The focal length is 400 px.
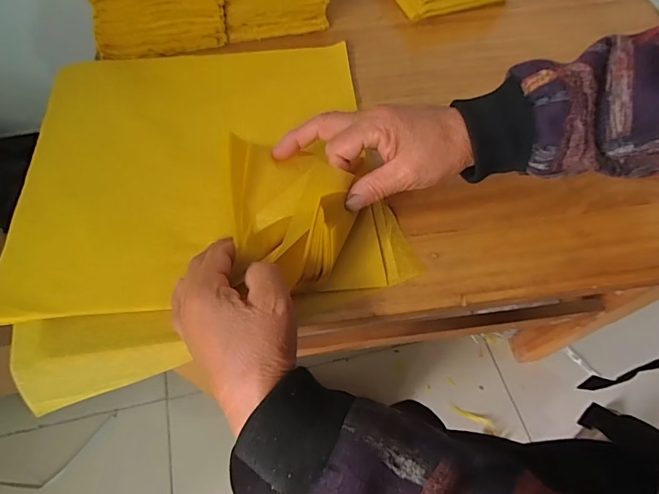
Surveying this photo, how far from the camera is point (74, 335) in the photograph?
28.9 centimetres

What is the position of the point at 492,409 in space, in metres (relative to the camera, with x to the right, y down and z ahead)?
(0.281, 0.282, 0.723)

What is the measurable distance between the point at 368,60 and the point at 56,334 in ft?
1.334

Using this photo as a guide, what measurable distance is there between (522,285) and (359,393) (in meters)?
0.461

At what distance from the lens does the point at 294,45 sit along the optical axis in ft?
1.514

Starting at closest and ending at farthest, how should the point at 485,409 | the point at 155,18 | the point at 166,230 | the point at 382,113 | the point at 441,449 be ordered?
the point at 441,449, the point at 382,113, the point at 166,230, the point at 155,18, the point at 485,409

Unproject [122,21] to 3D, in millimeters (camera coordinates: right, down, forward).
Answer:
(-219, -238, 409)

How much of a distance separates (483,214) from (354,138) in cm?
14.0

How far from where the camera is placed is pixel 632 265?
338 millimetres

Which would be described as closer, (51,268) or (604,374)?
(51,268)

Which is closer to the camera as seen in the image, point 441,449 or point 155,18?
point 441,449

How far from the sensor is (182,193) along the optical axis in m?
0.343

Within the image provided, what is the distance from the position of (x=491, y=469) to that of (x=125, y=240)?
300mm

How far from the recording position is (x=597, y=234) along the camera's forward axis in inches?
13.88

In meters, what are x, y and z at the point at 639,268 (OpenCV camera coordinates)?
(0.243, 0.017, 0.337)

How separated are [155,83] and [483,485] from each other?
17.77 inches

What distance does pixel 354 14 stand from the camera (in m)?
0.499

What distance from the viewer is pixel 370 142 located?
0.962 feet

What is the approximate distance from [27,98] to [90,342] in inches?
30.39

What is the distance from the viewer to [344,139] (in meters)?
0.296

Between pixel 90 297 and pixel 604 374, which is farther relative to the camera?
pixel 604 374

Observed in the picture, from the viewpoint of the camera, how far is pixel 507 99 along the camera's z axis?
0.315 m

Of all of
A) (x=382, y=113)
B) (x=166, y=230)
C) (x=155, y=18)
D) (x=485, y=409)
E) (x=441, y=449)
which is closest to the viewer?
(x=441, y=449)
